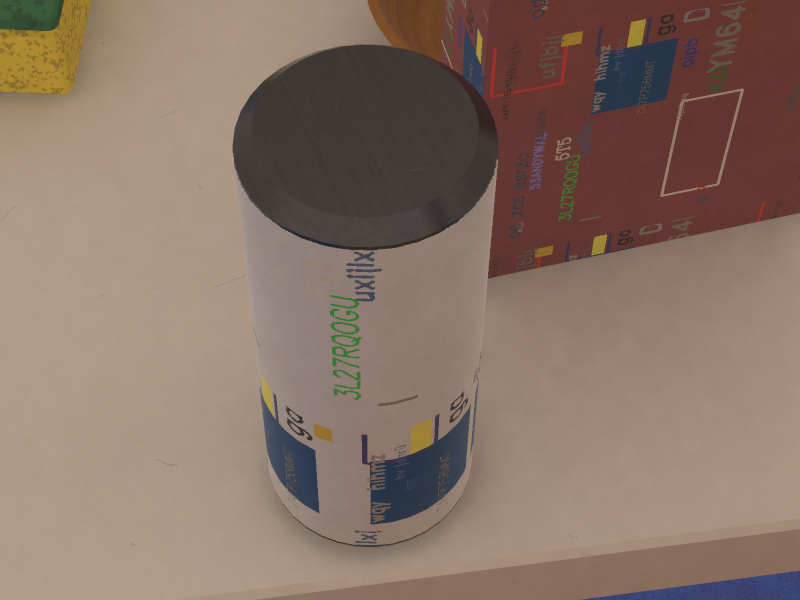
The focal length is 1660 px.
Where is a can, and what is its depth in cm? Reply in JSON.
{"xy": [367, 283], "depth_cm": 32.6}
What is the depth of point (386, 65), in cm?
33.8
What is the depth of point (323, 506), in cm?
40.7
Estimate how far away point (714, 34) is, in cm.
41.1
